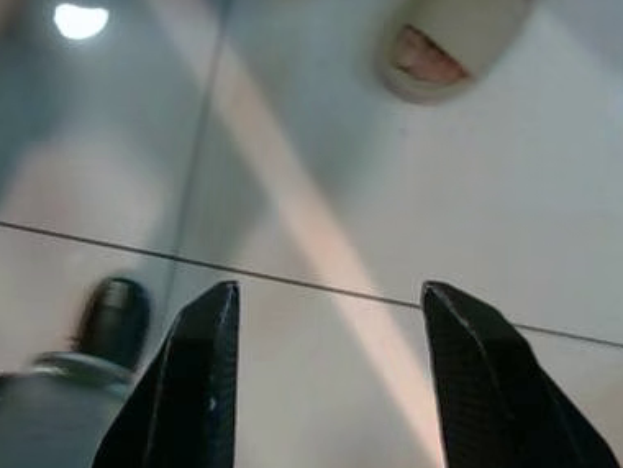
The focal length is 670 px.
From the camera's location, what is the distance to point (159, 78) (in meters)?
0.640

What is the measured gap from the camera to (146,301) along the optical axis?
0.647 meters

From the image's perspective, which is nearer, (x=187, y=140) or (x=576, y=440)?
(x=576, y=440)

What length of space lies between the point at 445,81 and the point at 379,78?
0.218 feet

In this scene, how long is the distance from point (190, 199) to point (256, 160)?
0.250ft

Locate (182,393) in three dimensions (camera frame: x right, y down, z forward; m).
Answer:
(-0.015, 0.019, 0.080)

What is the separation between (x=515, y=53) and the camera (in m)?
0.728

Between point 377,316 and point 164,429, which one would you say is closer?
point 164,429

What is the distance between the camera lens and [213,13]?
64.8cm

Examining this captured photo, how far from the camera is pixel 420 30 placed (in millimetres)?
652

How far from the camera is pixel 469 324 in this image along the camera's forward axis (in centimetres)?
9.4

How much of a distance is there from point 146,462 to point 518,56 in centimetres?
73.3

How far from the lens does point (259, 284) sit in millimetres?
679

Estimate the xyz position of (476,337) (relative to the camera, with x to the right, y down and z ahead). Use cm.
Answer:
(2.2, 1.4, 9.0)

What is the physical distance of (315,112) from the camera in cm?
67.8

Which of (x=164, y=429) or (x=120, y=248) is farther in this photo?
(x=120, y=248)

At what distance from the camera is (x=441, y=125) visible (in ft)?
2.332

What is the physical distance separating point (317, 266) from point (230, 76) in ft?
0.692

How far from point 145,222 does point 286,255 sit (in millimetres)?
145

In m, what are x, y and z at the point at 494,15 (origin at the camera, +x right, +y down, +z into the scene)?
(0.175, -0.210, 0.645)

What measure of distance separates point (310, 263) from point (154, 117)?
8.40 inches
